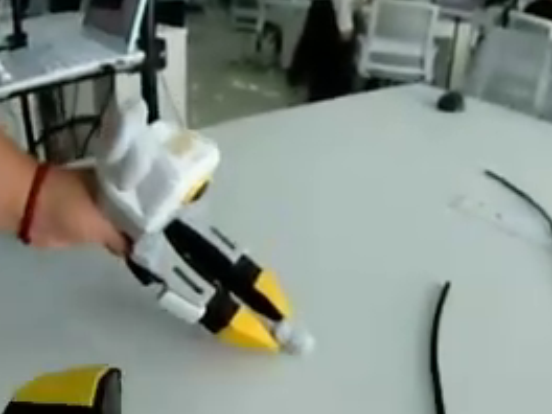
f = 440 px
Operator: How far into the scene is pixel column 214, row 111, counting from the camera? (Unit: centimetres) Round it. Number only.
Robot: 331
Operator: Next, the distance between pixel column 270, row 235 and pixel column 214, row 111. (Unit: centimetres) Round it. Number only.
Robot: 294
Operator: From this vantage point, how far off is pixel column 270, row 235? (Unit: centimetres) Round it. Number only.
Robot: 50
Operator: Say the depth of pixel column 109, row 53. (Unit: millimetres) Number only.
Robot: 649
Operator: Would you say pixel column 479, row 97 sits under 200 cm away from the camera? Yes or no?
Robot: yes
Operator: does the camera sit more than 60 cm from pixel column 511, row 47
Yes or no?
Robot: yes
